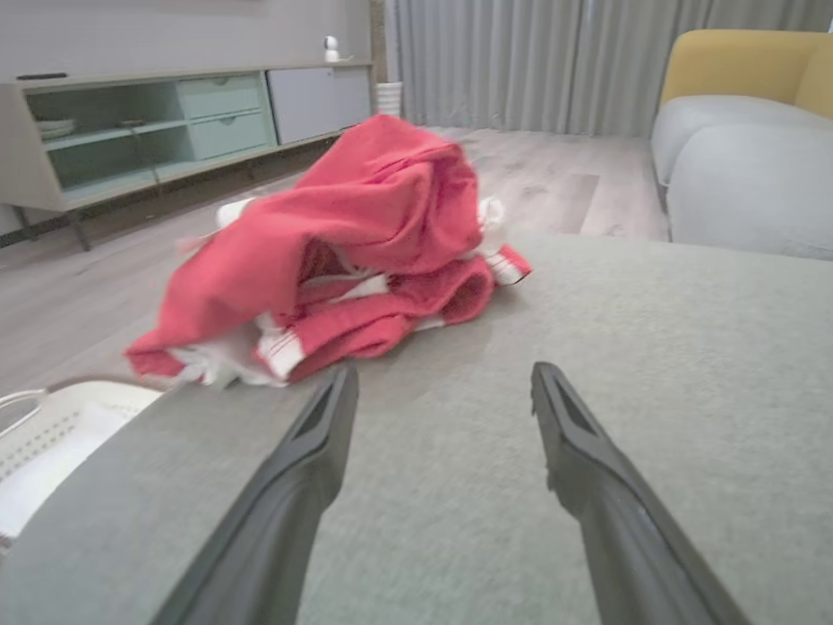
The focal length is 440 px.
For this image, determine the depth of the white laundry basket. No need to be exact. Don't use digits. Fifty-five centimetres.
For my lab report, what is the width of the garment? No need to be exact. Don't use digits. Ten centimetres.
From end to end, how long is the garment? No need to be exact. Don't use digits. Twenty-two centimetres.
